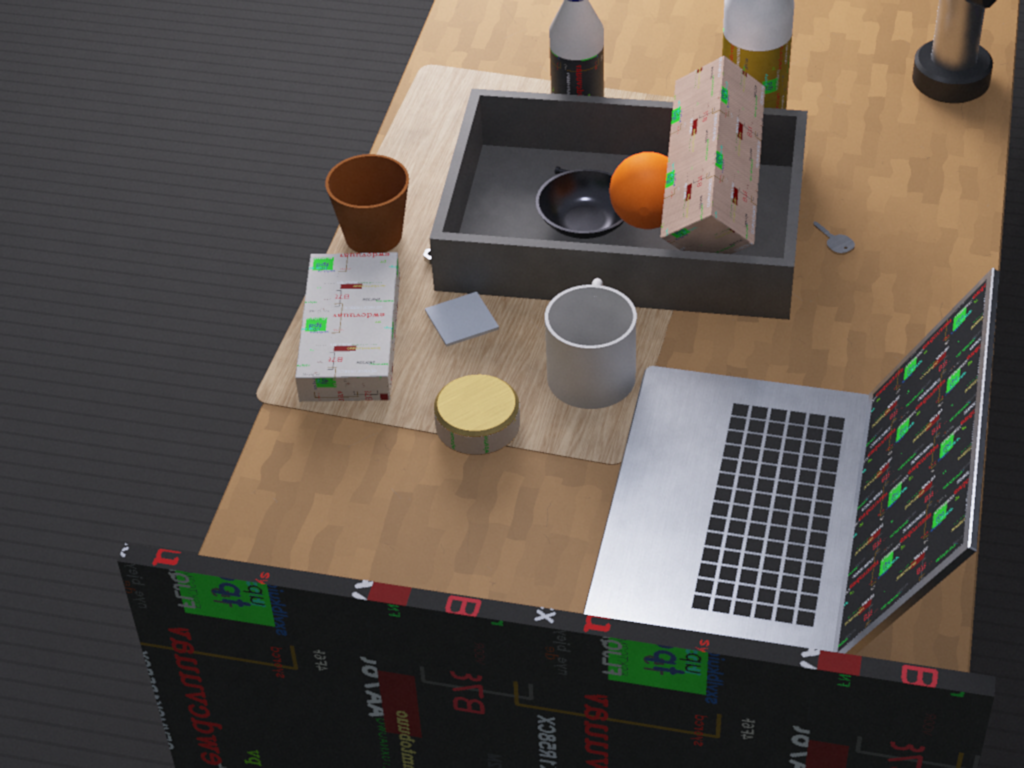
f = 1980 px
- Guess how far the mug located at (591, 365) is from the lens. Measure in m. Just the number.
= 1.96
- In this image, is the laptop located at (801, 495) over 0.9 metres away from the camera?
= yes
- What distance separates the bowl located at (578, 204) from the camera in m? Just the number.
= 2.21
